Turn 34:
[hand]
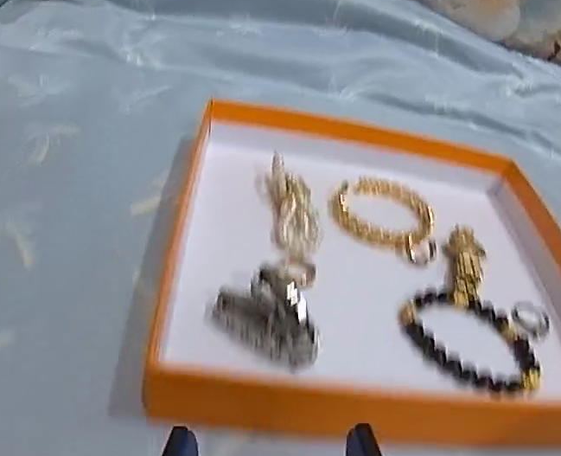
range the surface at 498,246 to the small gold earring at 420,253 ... 6.1 centimetres
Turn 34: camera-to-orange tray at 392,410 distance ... 16.7 centimetres
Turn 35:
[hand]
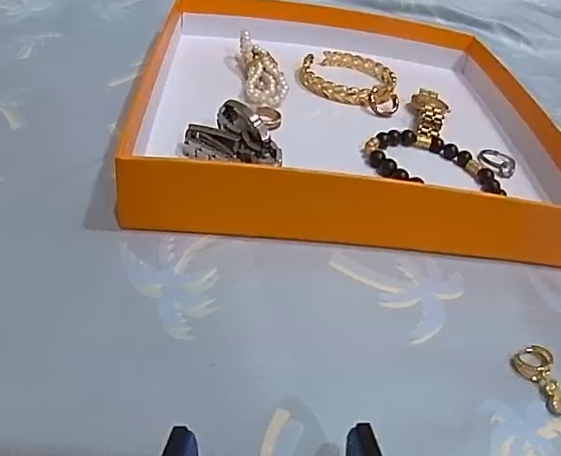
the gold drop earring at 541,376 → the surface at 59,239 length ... 17.6 centimetres
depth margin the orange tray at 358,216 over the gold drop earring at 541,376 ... 3.0 centimetres
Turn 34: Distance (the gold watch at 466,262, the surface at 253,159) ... 14.0 centimetres
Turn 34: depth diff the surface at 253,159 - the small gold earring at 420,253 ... 4.4 centimetres
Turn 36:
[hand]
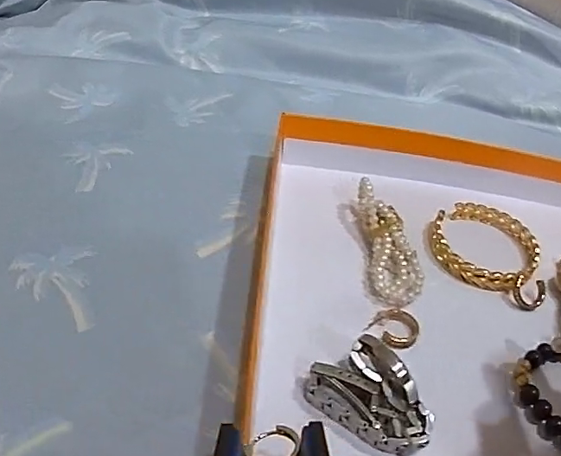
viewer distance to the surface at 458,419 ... 17.6 centimetres
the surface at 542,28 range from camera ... 40.0 centimetres
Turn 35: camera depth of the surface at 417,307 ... 18.0 centimetres
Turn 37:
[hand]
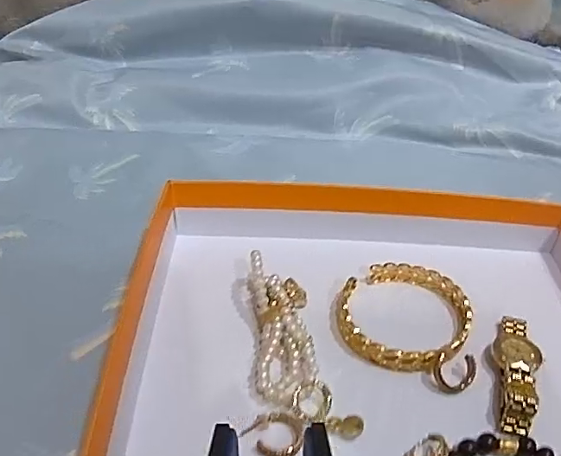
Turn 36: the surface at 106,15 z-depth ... 41.3 centimetres
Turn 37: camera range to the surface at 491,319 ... 22.3 centimetres
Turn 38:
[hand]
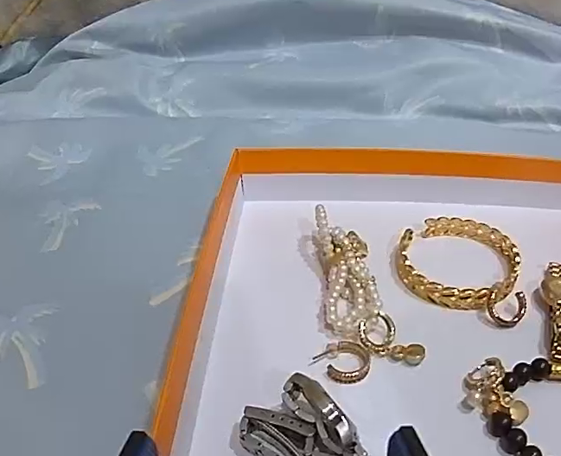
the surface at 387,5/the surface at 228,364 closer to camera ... the surface at 228,364
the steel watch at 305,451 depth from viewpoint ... 15.0 centimetres
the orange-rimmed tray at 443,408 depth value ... 17.1 centimetres
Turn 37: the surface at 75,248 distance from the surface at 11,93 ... 20.2 centimetres
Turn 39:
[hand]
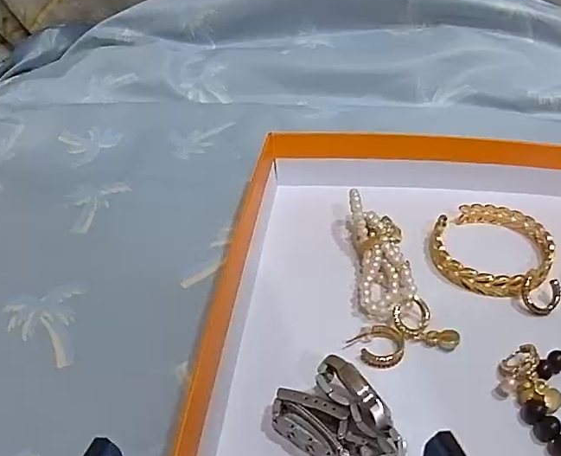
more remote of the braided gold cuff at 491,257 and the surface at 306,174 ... the surface at 306,174
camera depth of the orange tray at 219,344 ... 16.7 centimetres
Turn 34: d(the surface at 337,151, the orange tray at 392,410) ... 20.2 centimetres
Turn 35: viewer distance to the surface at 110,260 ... 17.6 centimetres
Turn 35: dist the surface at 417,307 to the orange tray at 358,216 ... 3.9 centimetres
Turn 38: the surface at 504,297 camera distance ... 21.6 centimetres
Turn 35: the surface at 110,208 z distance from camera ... 19.7 centimetres
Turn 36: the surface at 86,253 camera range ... 22.4 centimetres
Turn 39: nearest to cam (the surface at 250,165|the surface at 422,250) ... the surface at 422,250
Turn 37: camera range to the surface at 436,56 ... 37.6 centimetres
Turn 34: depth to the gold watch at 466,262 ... 27.0 centimetres
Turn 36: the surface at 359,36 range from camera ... 40.7 centimetres
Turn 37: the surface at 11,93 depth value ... 37.5 centimetres
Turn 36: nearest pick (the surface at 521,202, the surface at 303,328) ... the surface at 303,328
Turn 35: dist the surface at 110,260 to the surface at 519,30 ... 43.9 centimetres
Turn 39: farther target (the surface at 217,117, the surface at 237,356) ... the surface at 217,117
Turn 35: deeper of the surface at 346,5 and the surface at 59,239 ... the surface at 346,5
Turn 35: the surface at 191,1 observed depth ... 32.8 centimetres
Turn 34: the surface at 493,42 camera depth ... 55.3 centimetres
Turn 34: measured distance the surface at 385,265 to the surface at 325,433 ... 11.3 centimetres
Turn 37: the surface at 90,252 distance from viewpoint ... 25.2 centimetres
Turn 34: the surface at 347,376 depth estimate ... 20.5 centimetres
